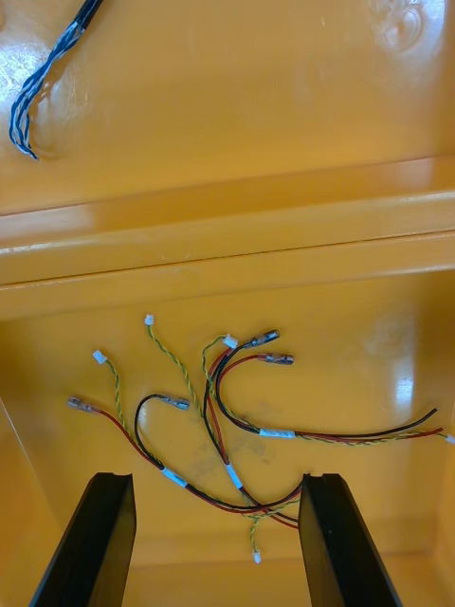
How far is the spot at pixel (248, 250) from where the picture was taken? -> 0.139 meters
Verify: the spot at pixel (257, 30) has smaller depth from the camera than the spot at pixel (369, 301). -> yes
what's the real distance the spot at pixel (391, 342) to the spot at pixel (312, 308) -> 0.055 meters
